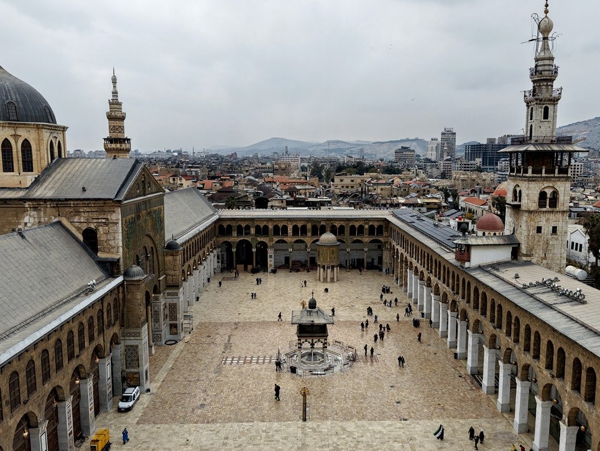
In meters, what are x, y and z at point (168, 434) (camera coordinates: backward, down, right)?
(-32.45, 12.28, -7.71)

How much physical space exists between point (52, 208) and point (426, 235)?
121ft

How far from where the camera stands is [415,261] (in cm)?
6195

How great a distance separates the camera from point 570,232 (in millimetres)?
75214

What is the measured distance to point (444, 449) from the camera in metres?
30.3

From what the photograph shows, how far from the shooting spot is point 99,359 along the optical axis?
34.6 m

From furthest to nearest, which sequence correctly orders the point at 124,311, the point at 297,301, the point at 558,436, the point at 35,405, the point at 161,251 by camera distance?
1. the point at 297,301
2. the point at 161,251
3. the point at 124,311
4. the point at 558,436
5. the point at 35,405

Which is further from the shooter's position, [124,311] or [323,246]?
[323,246]

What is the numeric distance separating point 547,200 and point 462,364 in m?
14.4

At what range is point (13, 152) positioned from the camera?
39336mm

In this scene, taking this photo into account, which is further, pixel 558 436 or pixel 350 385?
pixel 350 385

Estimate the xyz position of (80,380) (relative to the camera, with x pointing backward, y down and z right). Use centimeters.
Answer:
(-3185, 886, -1255)

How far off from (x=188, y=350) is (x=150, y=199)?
13.4 metres

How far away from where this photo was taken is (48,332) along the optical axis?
26.3 m

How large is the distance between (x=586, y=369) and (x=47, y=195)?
33.4 meters

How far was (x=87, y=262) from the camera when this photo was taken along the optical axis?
115ft

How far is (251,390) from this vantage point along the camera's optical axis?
3861 cm

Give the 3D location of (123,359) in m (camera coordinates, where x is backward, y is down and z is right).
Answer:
(-37.58, 9.08, -11.93)

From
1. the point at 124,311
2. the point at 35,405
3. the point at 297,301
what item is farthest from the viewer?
the point at 297,301

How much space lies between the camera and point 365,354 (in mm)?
45481

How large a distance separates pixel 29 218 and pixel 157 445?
1717cm

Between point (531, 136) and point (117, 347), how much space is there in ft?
112
